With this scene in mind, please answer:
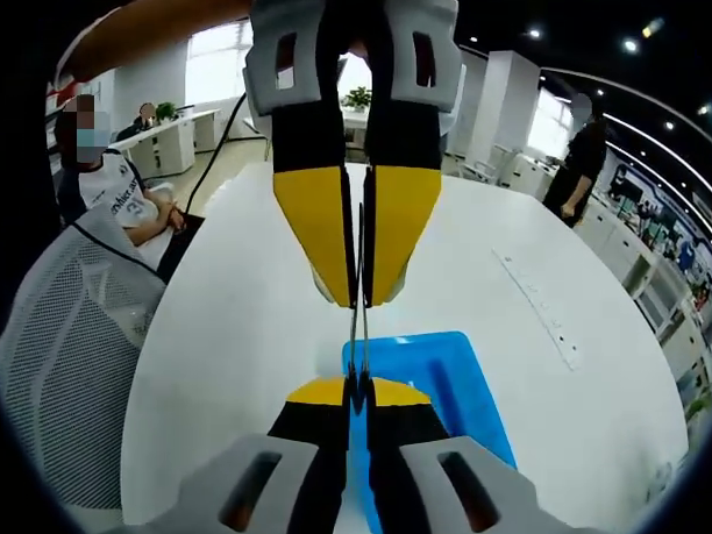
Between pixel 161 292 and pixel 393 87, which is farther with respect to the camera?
pixel 161 292

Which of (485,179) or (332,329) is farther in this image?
(485,179)

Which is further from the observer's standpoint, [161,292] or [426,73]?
[161,292]

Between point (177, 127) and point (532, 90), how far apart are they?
18.575ft

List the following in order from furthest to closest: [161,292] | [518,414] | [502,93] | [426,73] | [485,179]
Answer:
[502,93], [485,179], [161,292], [518,414], [426,73]

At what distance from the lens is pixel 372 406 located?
0.263 ft

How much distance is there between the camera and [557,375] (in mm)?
234

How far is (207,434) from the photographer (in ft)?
0.509

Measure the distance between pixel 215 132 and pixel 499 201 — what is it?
430.5 centimetres

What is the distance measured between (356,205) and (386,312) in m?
0.286

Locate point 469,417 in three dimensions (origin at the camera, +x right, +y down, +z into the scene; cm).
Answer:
(10.7, 14.3, 18.4)

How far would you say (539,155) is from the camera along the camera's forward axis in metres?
3.423

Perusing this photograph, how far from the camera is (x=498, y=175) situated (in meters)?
1.842

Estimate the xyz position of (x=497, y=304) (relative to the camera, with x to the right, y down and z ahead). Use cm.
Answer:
(21.8, 5.8, 33.4)

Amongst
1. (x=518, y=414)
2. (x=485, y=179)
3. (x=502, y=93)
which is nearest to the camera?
(x=518, y=414)

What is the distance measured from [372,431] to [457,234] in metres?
0.477

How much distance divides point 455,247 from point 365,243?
16.04 inches

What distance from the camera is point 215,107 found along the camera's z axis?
3212 mm

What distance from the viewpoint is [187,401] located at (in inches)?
6.81

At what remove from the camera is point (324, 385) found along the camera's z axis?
9.4 centimetres

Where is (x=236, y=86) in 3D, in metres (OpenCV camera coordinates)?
(-2.118, -3.169, 3.088)

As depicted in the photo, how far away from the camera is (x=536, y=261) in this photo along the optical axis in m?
0.450

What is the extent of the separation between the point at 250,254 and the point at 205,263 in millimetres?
75
